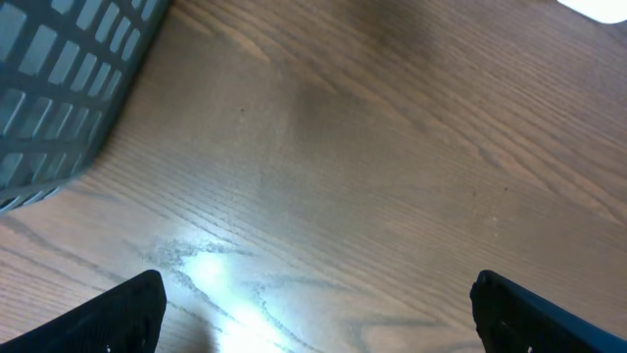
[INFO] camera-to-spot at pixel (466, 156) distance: 35 cm
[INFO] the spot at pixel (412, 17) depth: 33 cm
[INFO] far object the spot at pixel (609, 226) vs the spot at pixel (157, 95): the spot at pixel (609, 226)
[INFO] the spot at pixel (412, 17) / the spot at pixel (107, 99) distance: 30 cm
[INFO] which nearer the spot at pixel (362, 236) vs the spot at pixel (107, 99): the spot at pixel (107, 99)
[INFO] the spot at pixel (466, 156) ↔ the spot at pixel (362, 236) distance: 14 cm
